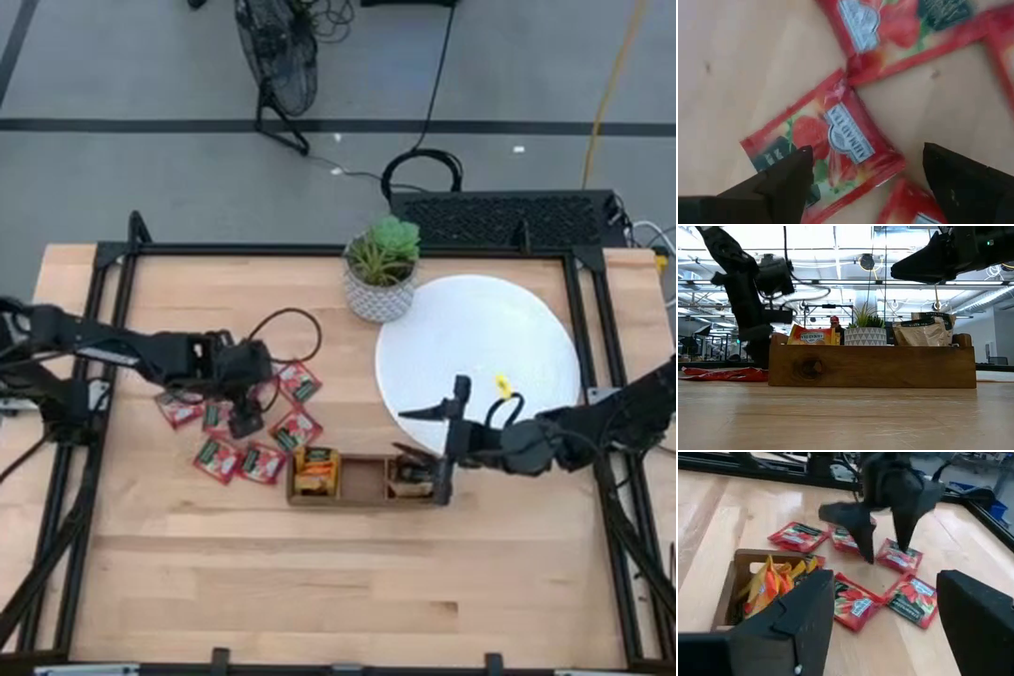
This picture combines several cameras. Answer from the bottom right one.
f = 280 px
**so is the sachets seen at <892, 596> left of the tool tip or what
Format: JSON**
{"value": false}

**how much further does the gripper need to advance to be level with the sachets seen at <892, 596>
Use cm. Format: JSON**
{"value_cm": 20.6}

